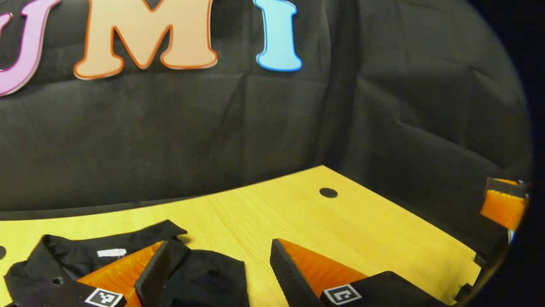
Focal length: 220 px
how far behind the black garment at x=192, y=292, depth-wise, is point x=175, y=156? (in centimetres) A rough figure will do.

Depth difference is 24 centimetres.

Report the depth value at the wooden table at x=377, y=232. (in centimetres) A rough figure will do.

I'd estimate 40 centimetres.

camera to point x=38, y=176 distance pls
(in centimetres) A rough figure will do.

That's 25 centimetres.

Estimate depth: point x=207, y=202. (in centimetres) A rough figure will do.

Close to 46 centimetres.

Is point x=127, y=293 more in the foreground than point x=143, y=204? (Y/N)

Y.

Which is nearer in depth, point x=179, y=293 or point x=89, y=284?

Going with point x=89, y=284.

Estimate, in the real 3D scene, the distance from the black garment at x=192, y=292 to the wooden table at x=377, y=232. (in centimetres) A rough figure will do.

They're about 40 centimetres apart.

dist point x=143, y=204 to point x=175, y=156? (in centimetres) A rough figure will do.

approx 17 centimetres

